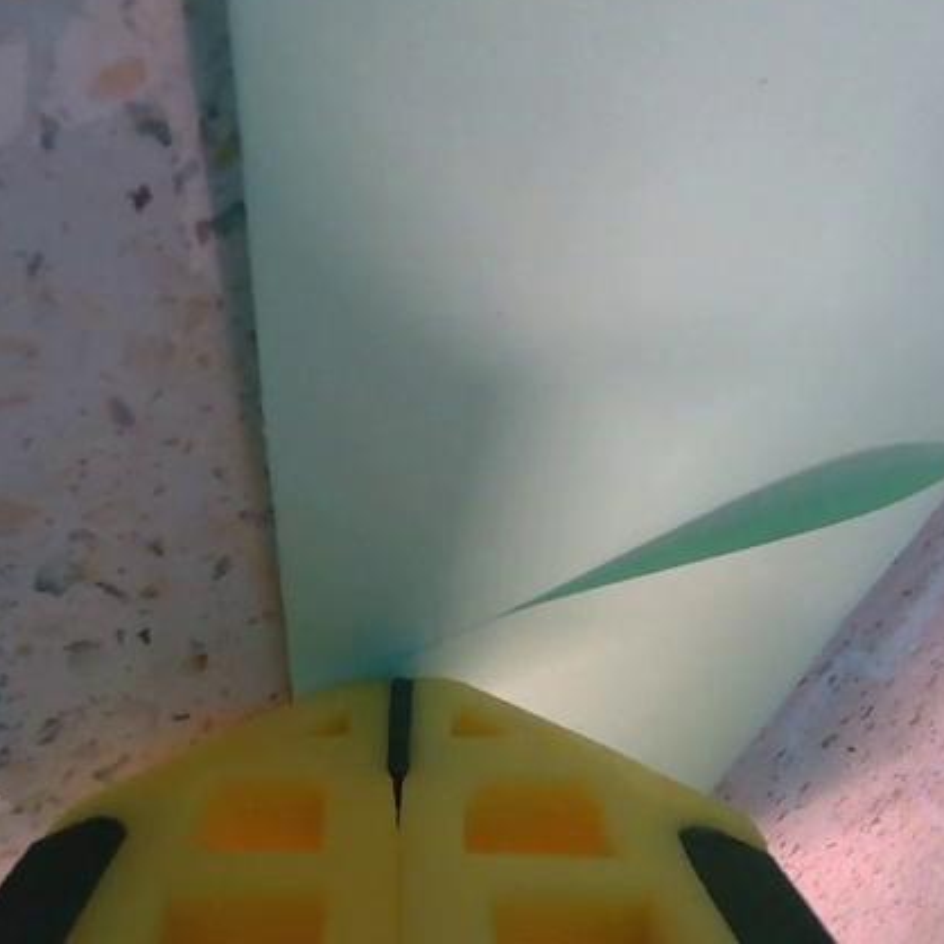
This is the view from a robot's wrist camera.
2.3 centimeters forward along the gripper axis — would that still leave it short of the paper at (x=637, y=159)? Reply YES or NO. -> NO
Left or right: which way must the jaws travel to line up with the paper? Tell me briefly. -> Right!
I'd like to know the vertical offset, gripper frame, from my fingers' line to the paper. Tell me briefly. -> About 5.7 centimeters up.
